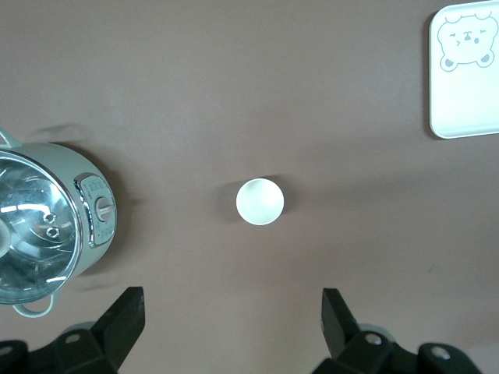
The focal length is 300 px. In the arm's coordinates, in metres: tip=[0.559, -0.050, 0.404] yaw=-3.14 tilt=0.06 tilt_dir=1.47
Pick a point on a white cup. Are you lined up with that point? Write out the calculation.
White cup: pixel (260, 198)
Spot straight below the gripper: (247, 198)
Gap right in the picture ≈ 0.022 m
Gap up in the picture ≈ 0.001 m
Picture right, in the arm's axes = (cos(yaw), sin(yaw)) = (cos(-3.14), sin(-3.14)) = (-1.000, -0.002)
Picture up, in the arm's axes = (-sin(yaw), cos(yaw)) = (0.002, -1.000)
Move = gap right × picture right + gap up × picture up = 0.022 × (-1.000, -0.002) + 0.001 × (0.002, -1.000) = (-0.022, -0.001) m
Goal = tip + move = (0.559, -0.050) + (-0.022, -0.001) = (0.537, -0.051) m
Length of the move = √((-0.022)² + (-0.001)²) = 0.022 m
Lined up (within 0.02 m)? 0.022 ≥ 0.02, so no
